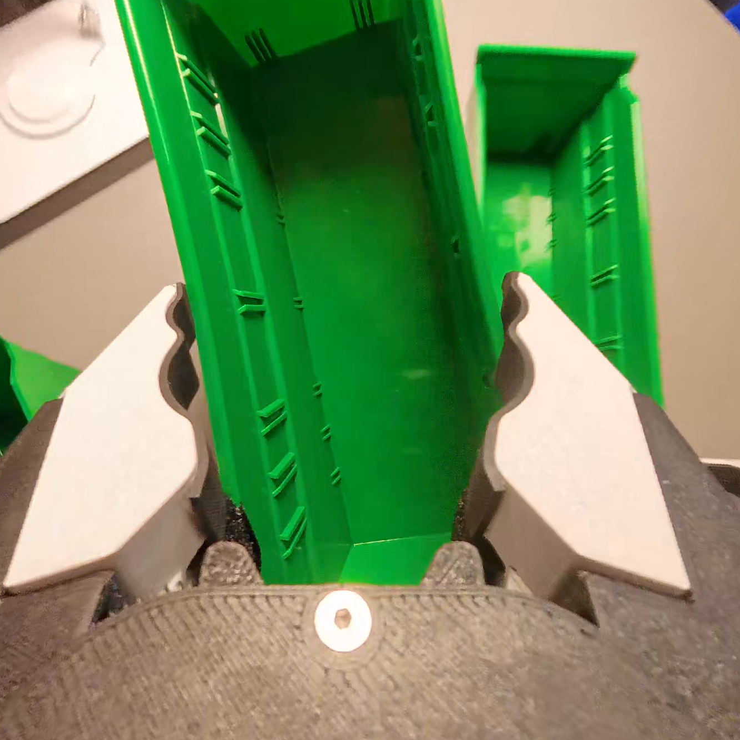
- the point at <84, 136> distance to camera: 35 cm.
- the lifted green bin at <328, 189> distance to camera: 21 cm.
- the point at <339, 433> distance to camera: 23 cm.
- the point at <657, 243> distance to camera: 38 cm.
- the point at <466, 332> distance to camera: 18 cm.
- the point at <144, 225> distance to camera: 35 cm.
